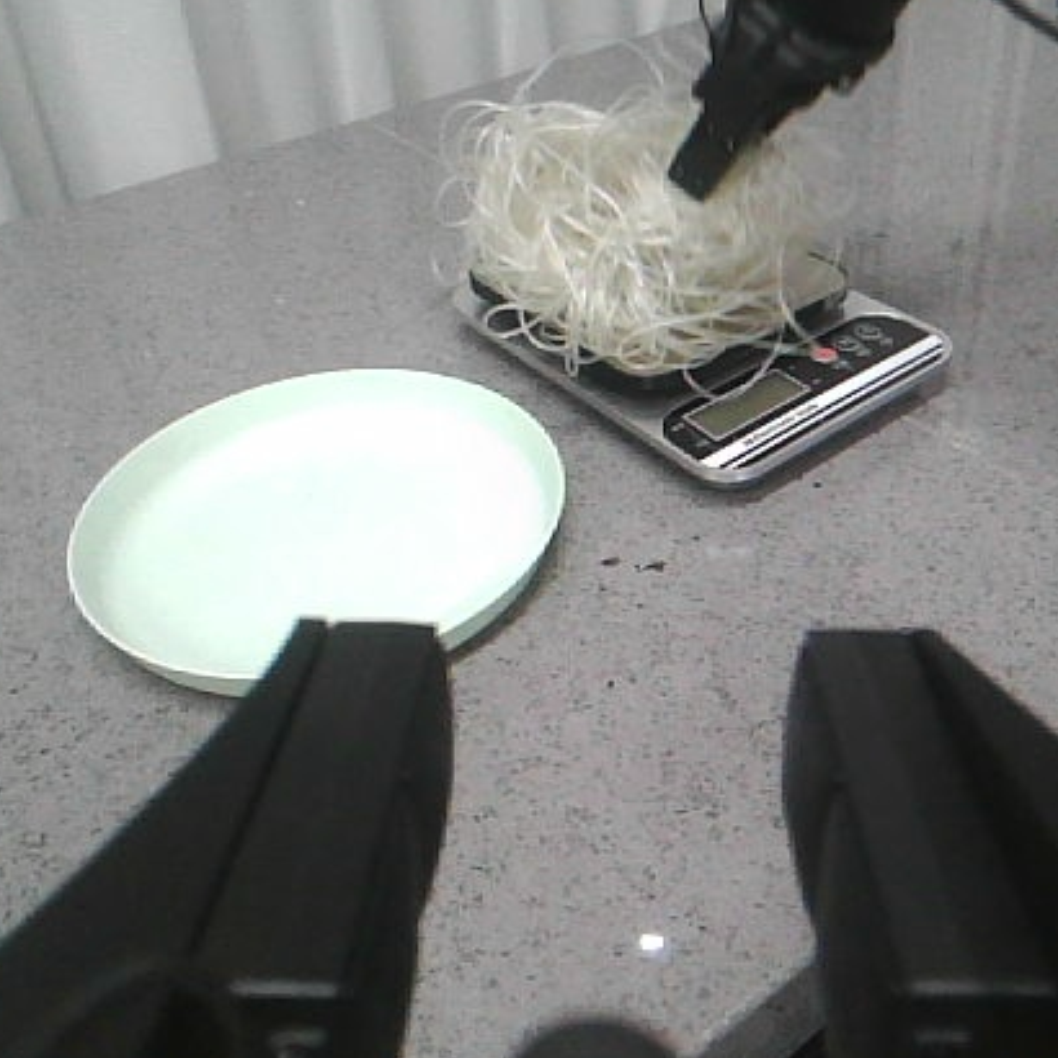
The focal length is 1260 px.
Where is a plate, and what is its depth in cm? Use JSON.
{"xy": [390, 496], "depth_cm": 50.8}
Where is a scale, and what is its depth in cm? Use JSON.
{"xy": [757, 414], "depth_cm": 51.4}
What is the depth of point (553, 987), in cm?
33.7
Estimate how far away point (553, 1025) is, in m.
0.33
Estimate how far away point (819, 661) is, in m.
0.11
